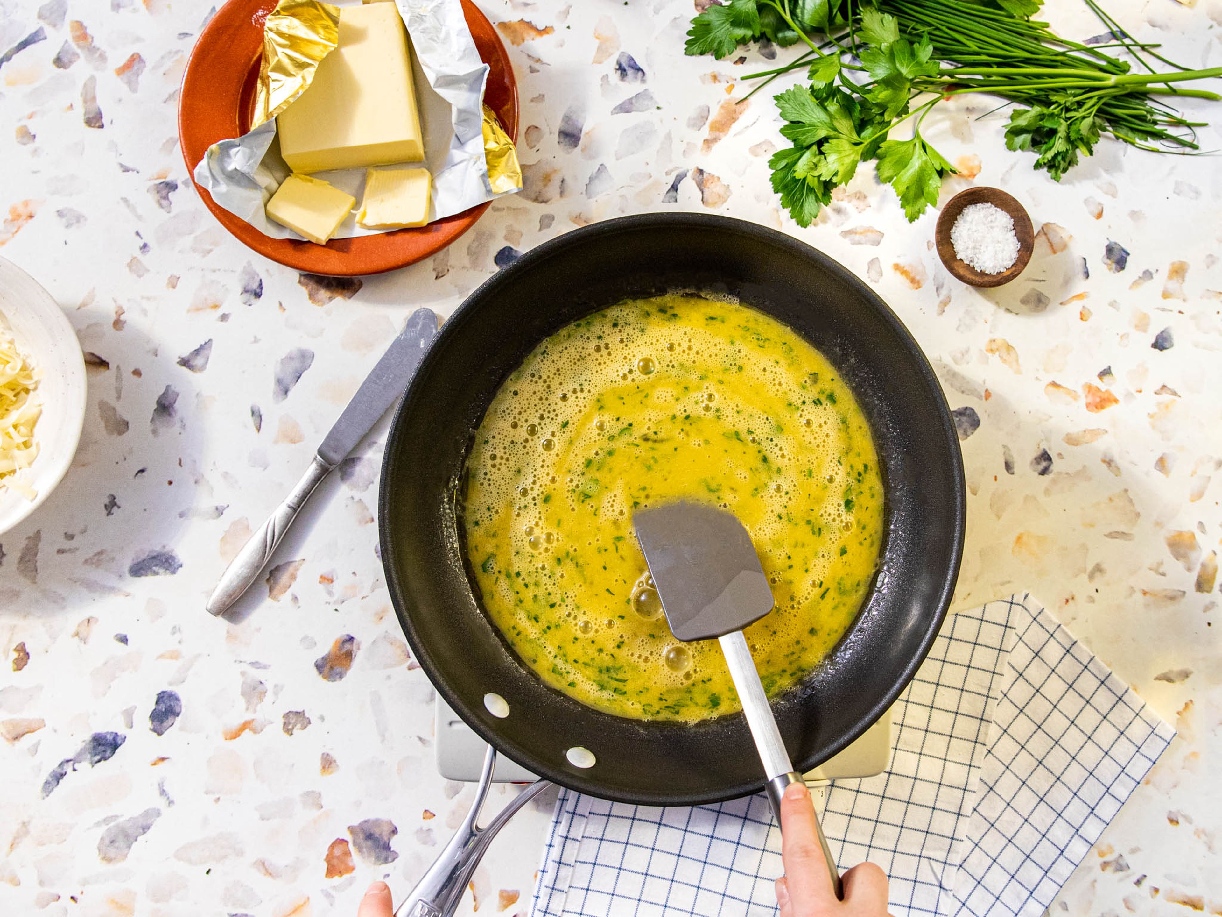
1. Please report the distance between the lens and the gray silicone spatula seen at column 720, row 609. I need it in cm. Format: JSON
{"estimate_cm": 50.1}
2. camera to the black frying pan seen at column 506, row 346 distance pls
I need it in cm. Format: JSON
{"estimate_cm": 55.0}
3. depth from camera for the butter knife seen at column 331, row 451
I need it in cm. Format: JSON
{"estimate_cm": 56.5}
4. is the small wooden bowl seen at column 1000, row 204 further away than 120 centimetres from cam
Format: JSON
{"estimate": false}
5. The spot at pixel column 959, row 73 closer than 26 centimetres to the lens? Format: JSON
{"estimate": false}
